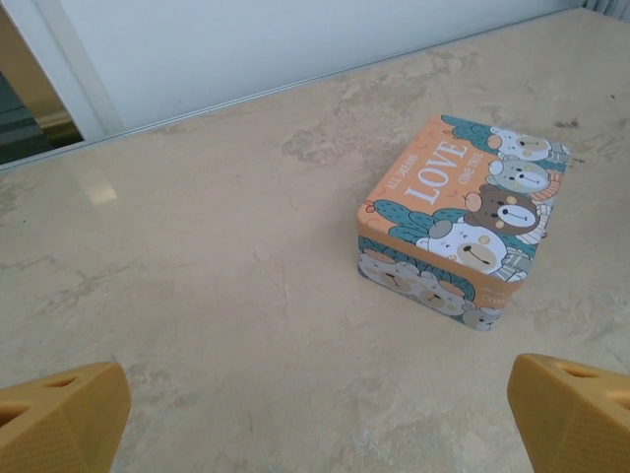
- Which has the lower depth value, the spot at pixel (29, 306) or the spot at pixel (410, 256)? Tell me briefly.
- The spot at pixel (410, 256), it seems.
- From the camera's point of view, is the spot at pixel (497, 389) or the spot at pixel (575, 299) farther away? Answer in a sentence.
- I think the spot at pixel (575, 299).
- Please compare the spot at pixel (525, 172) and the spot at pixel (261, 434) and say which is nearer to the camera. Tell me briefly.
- Should be the spot at pixel (261, 434).
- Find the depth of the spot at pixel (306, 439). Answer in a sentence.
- The spot at pixel (306, 439) sits about 26.5 cm away.
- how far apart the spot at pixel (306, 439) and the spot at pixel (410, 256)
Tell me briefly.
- Just about 15.1 cm.
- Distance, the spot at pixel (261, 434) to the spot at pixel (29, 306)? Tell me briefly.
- Close to 26.0 cm.
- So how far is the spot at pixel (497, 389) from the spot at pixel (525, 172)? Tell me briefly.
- 17.6 cm
